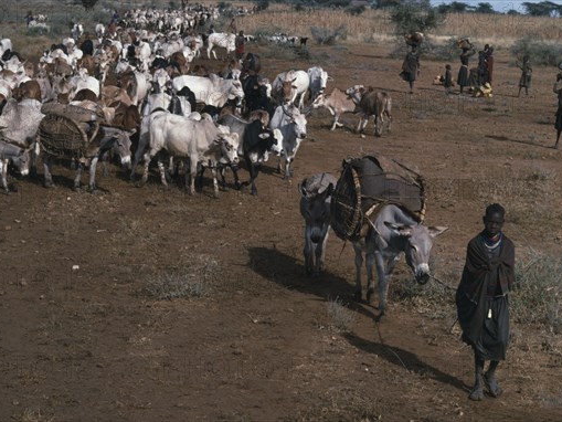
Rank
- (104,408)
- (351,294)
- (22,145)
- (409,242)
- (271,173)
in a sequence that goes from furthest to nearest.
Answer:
1. (271,173)
2. (22,145)
3. (351,294)
4. (409,242)
5. (104,408)

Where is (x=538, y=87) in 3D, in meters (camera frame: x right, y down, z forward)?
(11.40, -5.46, 36.79)

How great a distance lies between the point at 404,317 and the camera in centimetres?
1055

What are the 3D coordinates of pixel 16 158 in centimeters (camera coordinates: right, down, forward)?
(-480, -95, 1492)

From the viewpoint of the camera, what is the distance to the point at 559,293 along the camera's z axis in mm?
11145

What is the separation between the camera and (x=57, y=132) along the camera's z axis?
49.1 ft

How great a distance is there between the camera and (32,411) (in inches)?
300

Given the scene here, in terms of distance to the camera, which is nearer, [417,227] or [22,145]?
[417,227]

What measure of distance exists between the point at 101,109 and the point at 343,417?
10929 mm

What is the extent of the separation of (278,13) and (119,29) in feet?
120

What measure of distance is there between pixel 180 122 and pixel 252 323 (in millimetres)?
6444

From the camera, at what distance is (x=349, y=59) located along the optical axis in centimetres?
4451

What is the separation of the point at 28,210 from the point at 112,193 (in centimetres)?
176

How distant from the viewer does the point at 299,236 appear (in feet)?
46.0

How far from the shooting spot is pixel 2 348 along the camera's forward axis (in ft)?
29.9

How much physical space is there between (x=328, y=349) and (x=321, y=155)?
448 inches

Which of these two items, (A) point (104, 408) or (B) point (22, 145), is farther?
(B) point (22, 145)

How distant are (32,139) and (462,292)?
9935 mm

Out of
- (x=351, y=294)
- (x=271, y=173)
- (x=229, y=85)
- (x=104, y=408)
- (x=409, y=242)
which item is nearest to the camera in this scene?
(x=104, y=408)

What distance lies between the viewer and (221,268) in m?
12.2

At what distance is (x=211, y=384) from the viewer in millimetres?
8414

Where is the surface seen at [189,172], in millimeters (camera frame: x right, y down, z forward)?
(-1781, -740, 16059)

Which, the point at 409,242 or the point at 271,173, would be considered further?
the point at 271,173
